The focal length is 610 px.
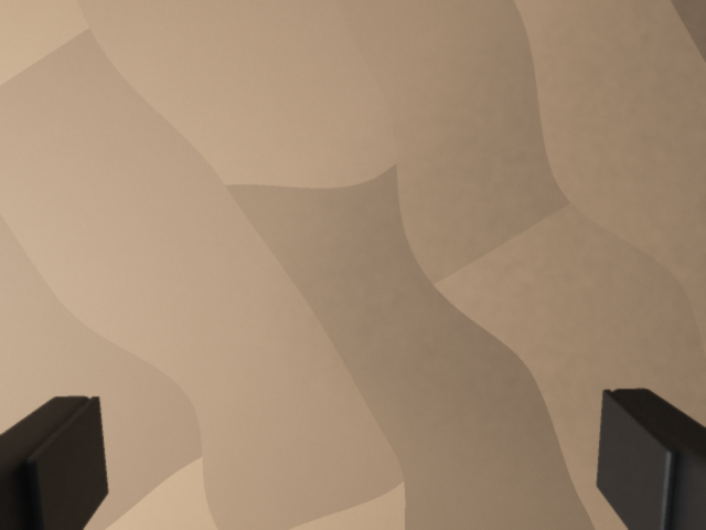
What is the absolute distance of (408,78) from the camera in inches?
6.49

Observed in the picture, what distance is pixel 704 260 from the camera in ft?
0.578

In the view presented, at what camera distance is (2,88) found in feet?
0.539

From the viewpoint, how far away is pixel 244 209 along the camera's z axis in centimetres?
17.2

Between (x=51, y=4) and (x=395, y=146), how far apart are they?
9.8 cm

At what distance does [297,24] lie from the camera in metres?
0.162

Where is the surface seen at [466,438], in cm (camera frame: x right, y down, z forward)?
(3.5, 5.4, 18.7)

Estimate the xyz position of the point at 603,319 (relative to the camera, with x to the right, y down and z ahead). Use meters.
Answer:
(0.074, 0.016, 0.180)

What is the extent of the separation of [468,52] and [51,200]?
0.122 meters

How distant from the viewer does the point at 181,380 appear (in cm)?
18.2

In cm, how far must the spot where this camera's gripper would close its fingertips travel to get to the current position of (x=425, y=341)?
6.4

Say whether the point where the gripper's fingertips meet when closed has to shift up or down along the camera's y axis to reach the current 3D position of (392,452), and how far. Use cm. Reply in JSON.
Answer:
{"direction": "down", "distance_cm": 2.2}

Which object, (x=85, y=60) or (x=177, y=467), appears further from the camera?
(x=177, y=467)

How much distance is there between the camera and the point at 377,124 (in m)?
0.167

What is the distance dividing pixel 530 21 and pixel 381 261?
7.6 centimetres

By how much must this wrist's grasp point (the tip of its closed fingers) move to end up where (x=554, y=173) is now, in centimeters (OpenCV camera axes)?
(5.7, -6.1, 4.9)

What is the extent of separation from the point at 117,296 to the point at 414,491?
108 millimetres

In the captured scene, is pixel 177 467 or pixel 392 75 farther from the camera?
pixel 177 467

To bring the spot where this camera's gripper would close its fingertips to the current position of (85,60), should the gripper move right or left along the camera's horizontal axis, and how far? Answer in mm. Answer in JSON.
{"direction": "left", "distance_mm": 72}

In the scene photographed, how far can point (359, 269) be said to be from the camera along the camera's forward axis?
0.176 m

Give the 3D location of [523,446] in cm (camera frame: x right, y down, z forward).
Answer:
(5.3, 5.6, 18.8)

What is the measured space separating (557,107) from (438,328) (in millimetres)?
70

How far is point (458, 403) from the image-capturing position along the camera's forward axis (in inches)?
7.26

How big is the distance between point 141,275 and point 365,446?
3.33 inches
